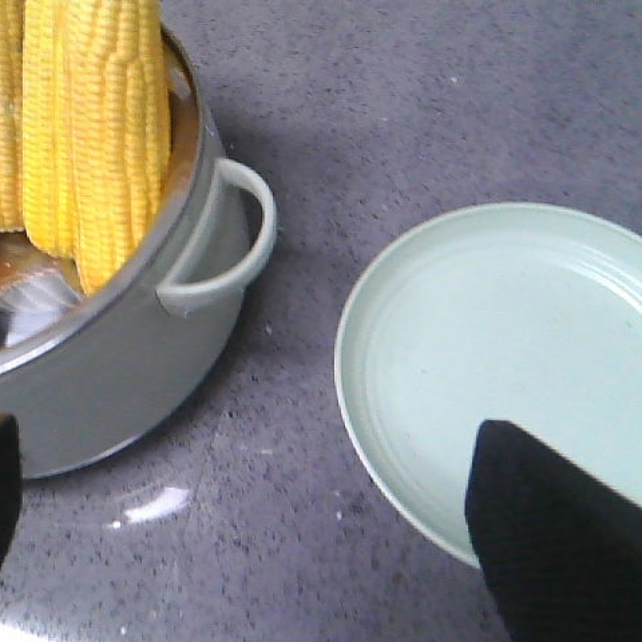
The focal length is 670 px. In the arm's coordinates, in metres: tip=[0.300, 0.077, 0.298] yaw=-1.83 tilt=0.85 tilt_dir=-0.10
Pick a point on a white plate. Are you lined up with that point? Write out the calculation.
White plate: at (528, 314)
Going straight down, the gripper lands at: (326, 575)
Error right in the picture ~ 0.117 m
Error up in the picture ~ 0.131 m
Picture right, in the arm's axes = (cos(yaw), sin(yaw)) = (cos(-1.83), sin(-1.83)) = (-0.256, -0.967)
Picture up, in the arm's axes = (-sin(yaw), cos(yaw)) = (0.967, -0.256)
Move = error right * picture right + error up * picture up = 0.117 * (-0.256, -0.967) + 0.131 * (0.967, -0.256) = (0.097, -0.147) m
Target = tip + move = (0.300, 0.077) + (0.097, -0.147) = (0.397, -0.070) m
Distance to move = sqrt(0.097**2 + (-0.147)**2) = 0.176 m
Lined up (within 0.02 m)? 0.176 >= 0.02, so no
